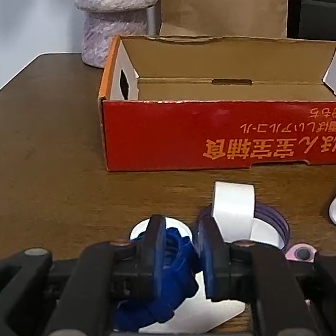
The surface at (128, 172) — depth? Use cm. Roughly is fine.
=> approx. 36 centimeters
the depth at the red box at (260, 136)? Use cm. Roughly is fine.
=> approx. 34 centimeters
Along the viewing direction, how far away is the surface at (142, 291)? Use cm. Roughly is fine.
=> approx. 10 centimeters
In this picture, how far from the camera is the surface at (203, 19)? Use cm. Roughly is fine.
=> approx. 59 centimeters
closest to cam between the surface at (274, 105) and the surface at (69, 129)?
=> the surface at (274, 105)
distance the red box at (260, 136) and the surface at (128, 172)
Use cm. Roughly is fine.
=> approx. 12 centimeters
